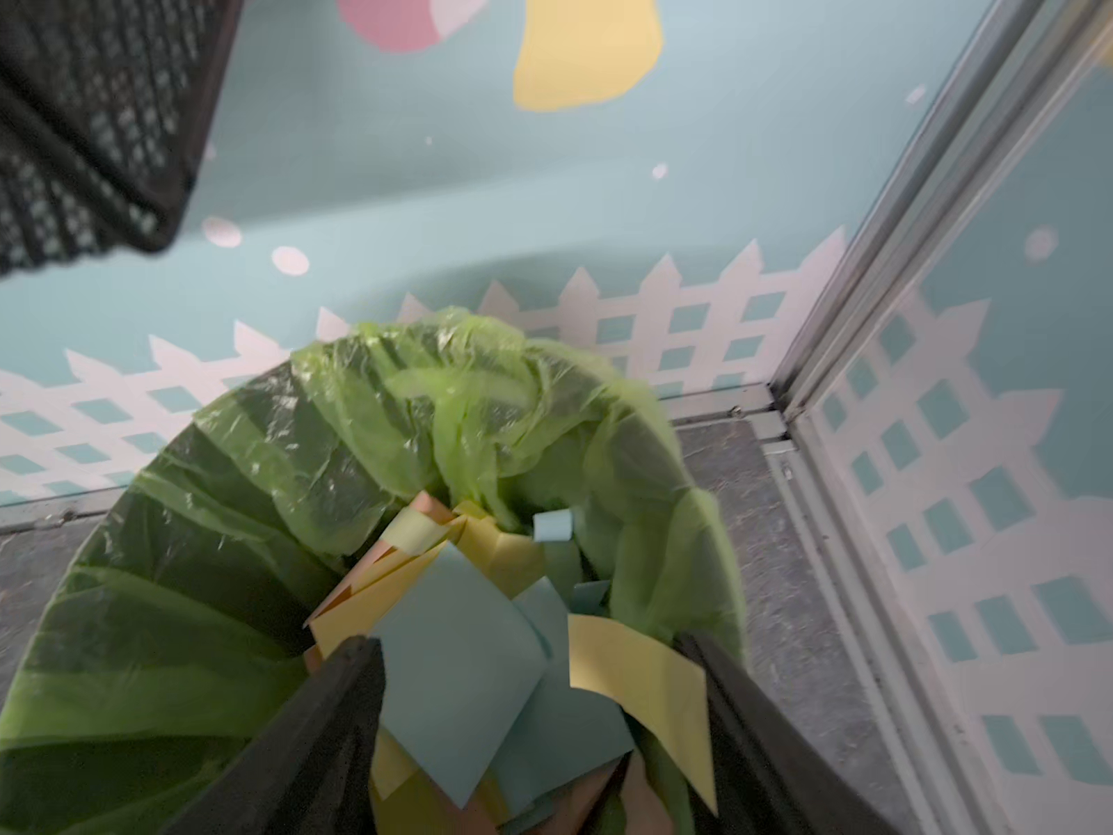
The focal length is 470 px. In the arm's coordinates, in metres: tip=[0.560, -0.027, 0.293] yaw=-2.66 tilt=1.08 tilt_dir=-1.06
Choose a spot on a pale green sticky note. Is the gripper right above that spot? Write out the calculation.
Pale green sticky note: pixel (569, 732)
Where the gripper would land: (549, 723)
Error right in the image ≈ 0.010 m
Error up in the image ≈ -0.003 m
Image right, in the arm's axes = (cos(yaw), sin(yaw)) = (cos(-2.66), sin(-2.66)) = (-0.886, -0.463)
Image up, in the arm's axes = (-sin(yaw), cos(yaw)) = (0.463, -0.886)
Move = error right · image right + error up · image up = 0.010 · (-0.886, -0.463) + (-0.003) · (0.463, -0.886) = (-0.010, -0.002) m
New position = tip + move = (0.560, -0.027) + (-0.010, -0.002) = (0.550, -0.029) m
Length of the move = √((-0.010)² + (-0.002)²) = 0.010 m
Lined up (within 0.02 m)? 0.010 < 0.02, so yes
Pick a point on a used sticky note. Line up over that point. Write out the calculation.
Used sticky note: pixel (462, 653)
Where the gripper would land: (549, 723)
Error right in the image ≈ -0.039 m
Error up in the image ≈ 0.025 m
Image right, in the arm's axes = (cos(yaw), sin(yaw)) = (cos(-2.66), sin(-2.66)) = (-0.886, -0.463)
Image up, in the arm's axes = (-sin(yaw), cos(yaw)) = (0.463, -0.886)
Move = error right · image right + error up · image up = -0.039 · (-0.886, -0.463) + 0.025 · (0.463, -0.886) = (0.046, -0.004) m
New position = tip + move = (0.560, -0.027) + (0.046, -0.004) = (0.606, -0.031) m
Length of the move = √(0.046² + (-0.004)²) = 0.046 m
Lined up before the move (within 0.02 m)? 0.046 ≥ 0.02, so no
